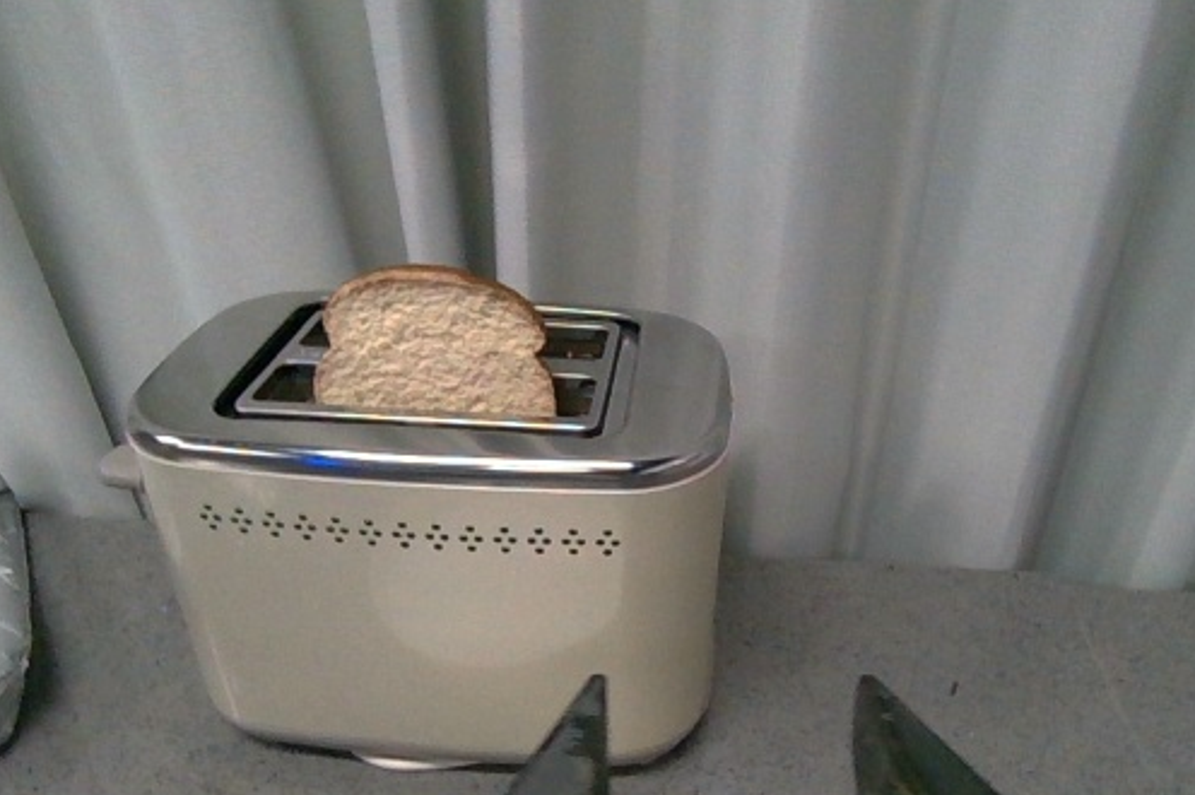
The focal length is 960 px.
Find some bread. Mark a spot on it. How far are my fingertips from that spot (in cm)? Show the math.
Where the fingertips would meet: at (707, 702), depth ≈ 10.0 cm
Bread: at (430, 340), depth ≈ 39.9 cm
Forward = object depth − fingertip depth = 39.9 − 10.0 = 29.9 cm
Right of the fingertips ≈ -9.2 cm
Down from the fingertips ≈ -8.3 cm
Distance = √(forward² + right² + down²) = √(29.9² + (-9.2)² + (-8.3)²) = 32.4 cm
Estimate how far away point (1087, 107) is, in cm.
45.9
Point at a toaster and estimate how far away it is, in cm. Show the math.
Location: (403, 584)
Edges: (150, 517), (718, 546)
Size in the image = √((718 − 150)² + (546 − 517)²) = 569 px
Real size ≈ 23.8 cm
Depth = focal length × real size ÷ size in the image = 960 × 23.8 ÷ 569 = 40.2 cm
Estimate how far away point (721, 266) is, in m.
0.554
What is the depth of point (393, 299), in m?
0.393
